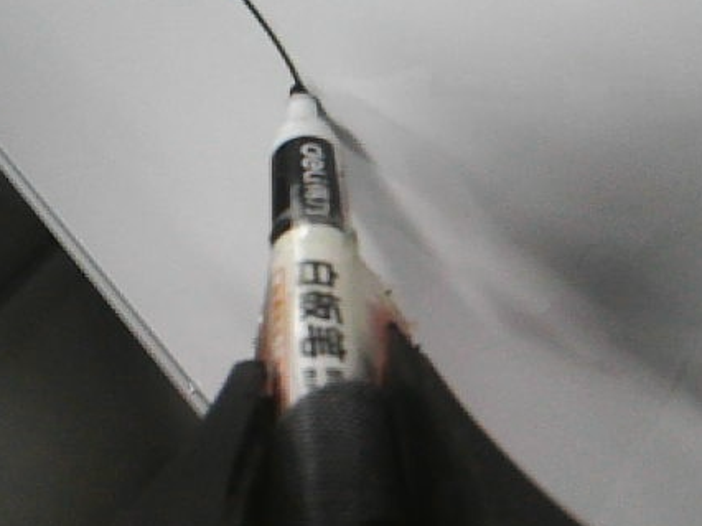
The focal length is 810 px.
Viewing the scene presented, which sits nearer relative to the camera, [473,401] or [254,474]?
[254,474]

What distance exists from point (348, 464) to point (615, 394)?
0.292ft

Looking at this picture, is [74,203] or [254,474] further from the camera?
[74,203]

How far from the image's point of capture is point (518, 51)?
0.136 m

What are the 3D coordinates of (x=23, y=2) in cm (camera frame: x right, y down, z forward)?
(-12.6, -10.0, 30.3)

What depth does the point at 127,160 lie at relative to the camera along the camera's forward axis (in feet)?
0.980

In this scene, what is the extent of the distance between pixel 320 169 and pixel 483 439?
0.262 feet

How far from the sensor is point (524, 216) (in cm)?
15.4

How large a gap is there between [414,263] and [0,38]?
253mm

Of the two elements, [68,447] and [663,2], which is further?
[68,447]

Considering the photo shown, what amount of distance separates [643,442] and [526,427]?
0.104 ft

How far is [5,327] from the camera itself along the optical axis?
1.256m

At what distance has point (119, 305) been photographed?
0.395 meters

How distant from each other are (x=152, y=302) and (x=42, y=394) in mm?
936

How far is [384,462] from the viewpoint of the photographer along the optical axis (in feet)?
0.283

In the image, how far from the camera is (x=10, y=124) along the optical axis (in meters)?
0.406

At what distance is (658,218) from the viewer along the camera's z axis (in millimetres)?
131

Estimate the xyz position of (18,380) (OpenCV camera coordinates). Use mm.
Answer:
(-498, 174, 1223)

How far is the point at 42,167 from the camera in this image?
1.301 ft

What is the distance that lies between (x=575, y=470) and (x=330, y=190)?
0.271 ft

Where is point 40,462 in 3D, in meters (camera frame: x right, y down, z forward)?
(-0.439, 0.280, 1.164)

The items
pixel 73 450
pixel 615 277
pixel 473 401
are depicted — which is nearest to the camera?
pixel 615 277

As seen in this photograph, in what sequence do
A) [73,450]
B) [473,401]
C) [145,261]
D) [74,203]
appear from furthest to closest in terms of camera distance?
[73,450], [74,203], [145,261], [473,401]
